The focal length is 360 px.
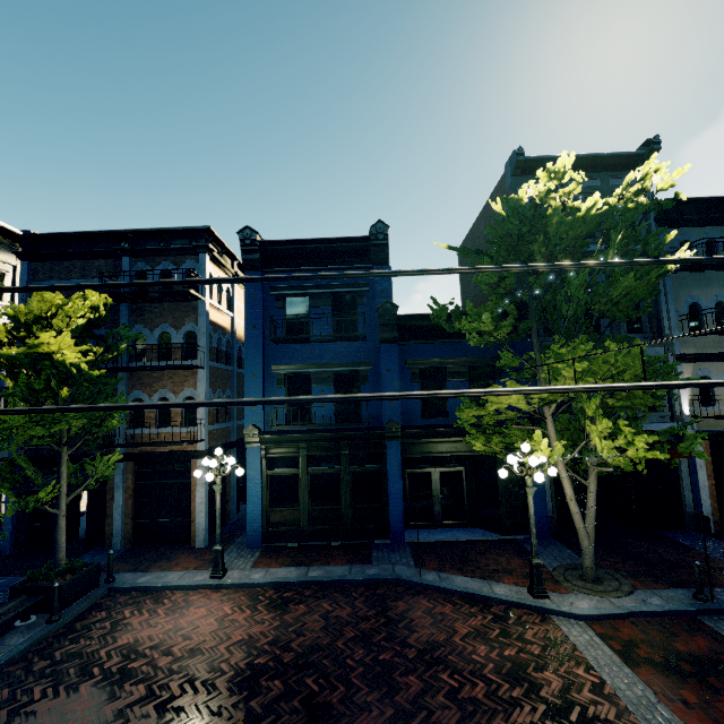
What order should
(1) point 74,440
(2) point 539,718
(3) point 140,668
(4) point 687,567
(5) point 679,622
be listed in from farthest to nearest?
(1) point 74,440 > (4) point 687,567 > (5) point 679,622 > (3) point 140,668 > (2) point 539,718

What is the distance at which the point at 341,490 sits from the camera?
1305 centimetres

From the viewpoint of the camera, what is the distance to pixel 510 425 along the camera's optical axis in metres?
11.0

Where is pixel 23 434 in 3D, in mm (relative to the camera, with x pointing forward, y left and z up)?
(8250, 7721, -1663)

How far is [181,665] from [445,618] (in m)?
5.65

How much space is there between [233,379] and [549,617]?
46.1ft

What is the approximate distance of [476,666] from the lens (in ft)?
22.5

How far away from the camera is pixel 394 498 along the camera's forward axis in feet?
41.7

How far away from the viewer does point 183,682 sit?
22.2ft

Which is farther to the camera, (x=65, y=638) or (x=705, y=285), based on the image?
(x=705, y=285)

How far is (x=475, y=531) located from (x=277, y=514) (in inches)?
285

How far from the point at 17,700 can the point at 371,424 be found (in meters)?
10.2

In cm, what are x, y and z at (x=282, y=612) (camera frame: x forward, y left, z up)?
(891, 196, -616)

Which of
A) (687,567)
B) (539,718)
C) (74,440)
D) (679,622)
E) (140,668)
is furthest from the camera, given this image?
(74,440)

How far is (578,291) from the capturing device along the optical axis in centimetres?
870

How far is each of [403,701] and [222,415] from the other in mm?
11914

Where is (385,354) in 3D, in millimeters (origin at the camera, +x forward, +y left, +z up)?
(13336, -854, 271)

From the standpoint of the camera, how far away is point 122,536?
43.0 feet

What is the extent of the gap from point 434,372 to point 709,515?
10589 millimetres

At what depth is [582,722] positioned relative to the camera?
5.62 m

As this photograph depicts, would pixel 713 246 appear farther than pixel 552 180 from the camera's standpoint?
Yes

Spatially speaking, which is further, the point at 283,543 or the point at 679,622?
the point at 283,543

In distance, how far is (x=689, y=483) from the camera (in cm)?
1298
